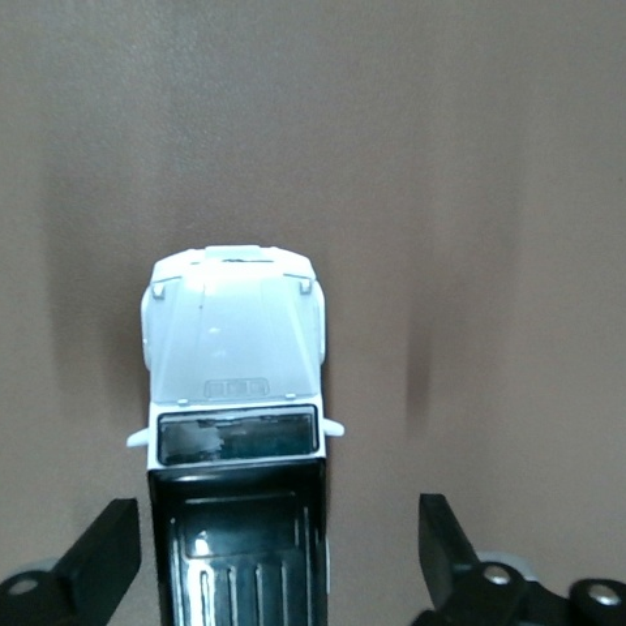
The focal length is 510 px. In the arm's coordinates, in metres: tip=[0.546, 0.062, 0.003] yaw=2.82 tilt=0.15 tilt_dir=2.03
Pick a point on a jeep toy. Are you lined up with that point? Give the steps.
Jeep toy: pixel (234, 377)
Where the gripper would land: (281, 509)
Error right in the picture ≈ -0.012 m
Error up in the picture ≈ 0.051 m
Picture right, in the arm's axes = (cos(yaw), sin(yaw)) = (cos(2.82), sin(2.82)) = (-0.949, 0.316)
Picture up, in the arm's axes = (-sin(yaw), cos(yaw)) = (-0.316, -0.949)
Move = error right · picture right + error up · picture up = -0.012 · (-0.949, 0.316) + 0.051 · (-0.316, -0.949) = (-0.005, -0.052) m
Goal = tip + move = (0.546, 0.062) + (-0.005, -0.052) = (0.541, 0.010) m
Length of the move = √((-0.005)² + (-0.052)²) = 0.052 m
Lined up (within 0.02 m)? 0.052 ≥ 0.02, so no
